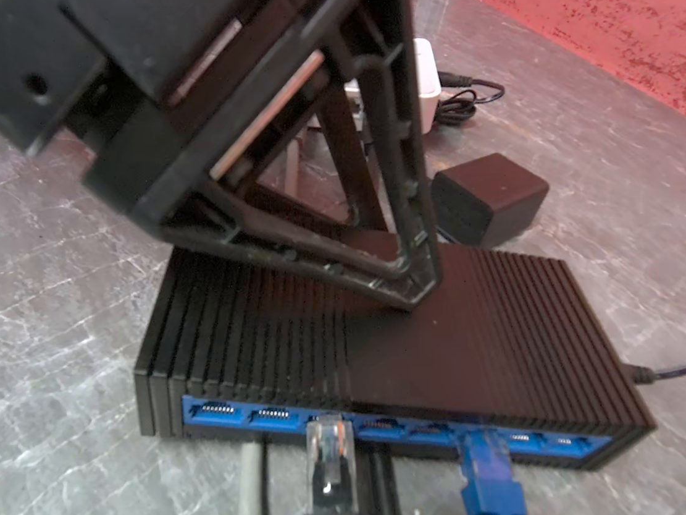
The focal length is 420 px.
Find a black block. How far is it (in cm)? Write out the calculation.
Position in the image: (487, 195)
Endpoints: (478, 159), (504, 241)
Apparent size = √((504 − 478)² + (241 − 159)²) = 86 px
True size ≈ 4.0 cm
Distance = focal length × true size ÷ apparent size = 420 × 4.0 ÷ 86 = 19.5 cm
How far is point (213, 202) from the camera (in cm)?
8.1
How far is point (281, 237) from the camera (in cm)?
9.5
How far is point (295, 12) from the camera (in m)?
0.070
